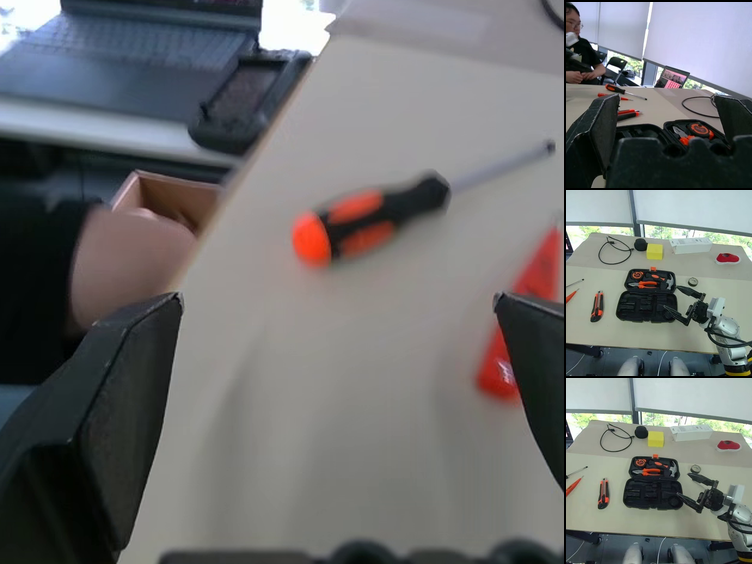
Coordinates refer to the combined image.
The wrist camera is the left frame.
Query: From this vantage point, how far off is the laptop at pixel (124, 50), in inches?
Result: 26.4 inches.
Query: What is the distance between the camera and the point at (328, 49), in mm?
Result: 326 millimeters.
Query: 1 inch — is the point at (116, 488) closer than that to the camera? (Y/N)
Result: N.
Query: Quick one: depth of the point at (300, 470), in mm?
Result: 151 millimeters.
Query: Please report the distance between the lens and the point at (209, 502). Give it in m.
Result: 0.145 meters.
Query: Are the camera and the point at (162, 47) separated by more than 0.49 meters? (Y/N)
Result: Y.
